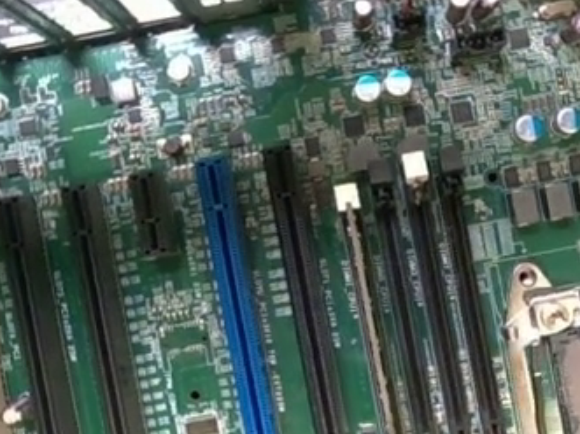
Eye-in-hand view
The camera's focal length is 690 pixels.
[request] Where along the depth axis is the spot at pixel [410, 251], counting from the camera? Round it. Reply in plain English.
[reply] Roughly 21 centimetres.
[request] does the spot at pixel [49, 307] exceed 44 centimetres in distance from the camera
Write 1 for yes and 0 for no.
[reply] 0
[request] what depth is the spot at pixel [30, 198] at
Round it. Reply in plain English.
[reply] The camera is 22 centimetres from the spot at pixel [30, 198].
[request] Between the spot at pixel [290, 135] and the spot at pixel [274, 301], what's the distance? Round it. Reply in plain English.
[reply] Estimated: 5 centimetres.
[request] Please tell me the depth of the spot at pixel [274, 301] as seen from the camera. Round it. Reply in plain English.
[reply] Its depth is about 21 centimetres.
[request] camera to the spot at pixel [290, 135] distance pls
Round it. Reply in plain English.
[reply] Approximately 22 centimetres.
[request] Tell me the distance between the camera and the spot at pixel [242, 382]. Round it. Reply in plain English.
[reply] Its depth is about 20 centimetres.
